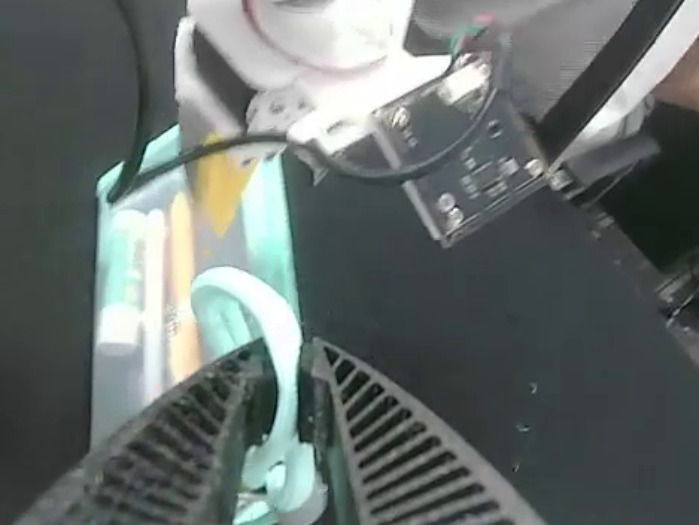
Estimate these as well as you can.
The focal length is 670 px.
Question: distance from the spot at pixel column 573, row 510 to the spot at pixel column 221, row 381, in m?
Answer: 0.367 m

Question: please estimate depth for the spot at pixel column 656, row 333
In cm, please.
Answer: 53.1 cm

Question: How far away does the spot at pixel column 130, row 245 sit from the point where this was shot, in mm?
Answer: 392 mm

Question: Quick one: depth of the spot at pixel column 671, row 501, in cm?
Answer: 45.6 cm

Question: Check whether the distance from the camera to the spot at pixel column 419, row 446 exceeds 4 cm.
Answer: yes

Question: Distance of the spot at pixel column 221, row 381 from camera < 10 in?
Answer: yes

